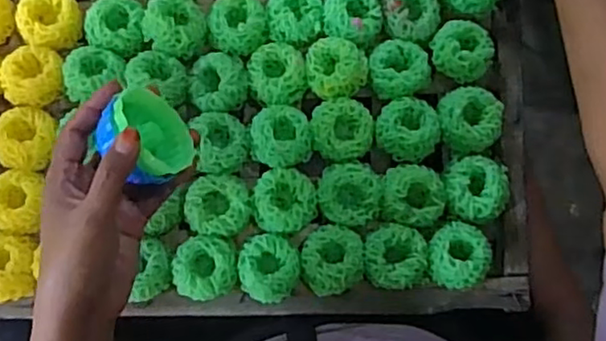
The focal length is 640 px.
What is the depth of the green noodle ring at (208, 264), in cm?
50.2
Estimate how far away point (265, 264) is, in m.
0.490
